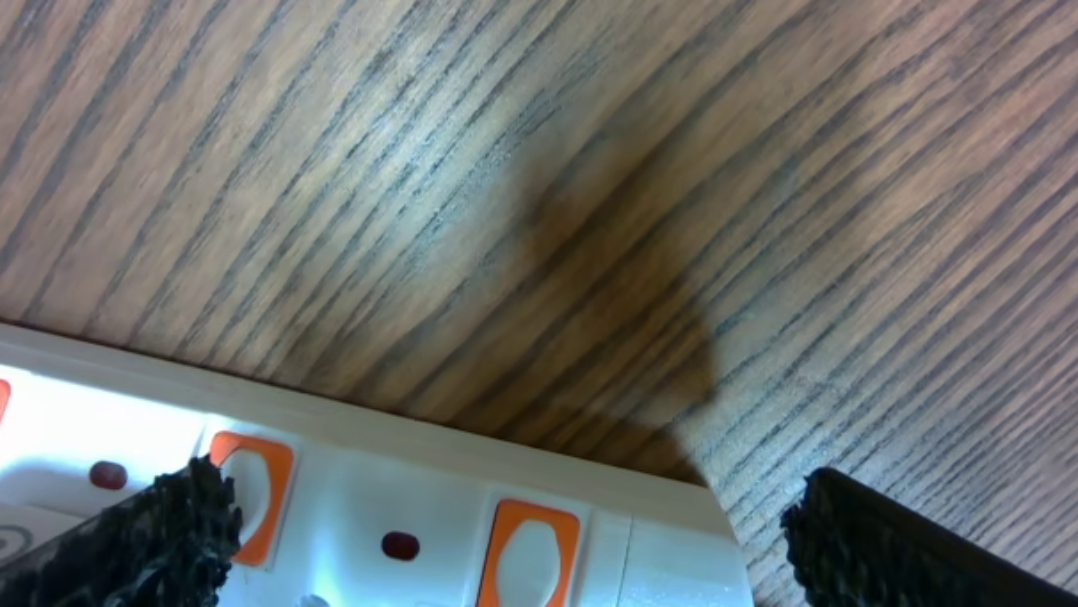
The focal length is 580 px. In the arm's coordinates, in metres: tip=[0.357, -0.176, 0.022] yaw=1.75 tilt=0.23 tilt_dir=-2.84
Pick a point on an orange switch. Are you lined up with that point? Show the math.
Orange switch: pixel (530, 561)
Going straight down, the gripper lands at: (525, 453)
Offset right in the image ~ 0.001 m
Offset up in the image ~ -0.015 m
Image right, in the arm's axes = (cos(yaw), sin(yaw)) = (cos(1.75), sin(1.75)) = (-0.178, 0.984)
Image up, in the arm's axes = (-sin(yaw), cos(yaw)) = (-0.984, -0.178)
Move = offset right * image right + offset up * image up = 0.001 * (-0.178, 0.984) + (-0.015) * (-0.984, -0.178) = (0.015, 0.004) m
Target = tip + move = (0.357, -0.176) + (0.015, 0.004) = (0.372, -0.172) m
Distance to move = sqrt(0.015**2 + 0.004**2) = 0.016 m
Lined up (within 0.02 m)? 0.016 < 0.02, so yes
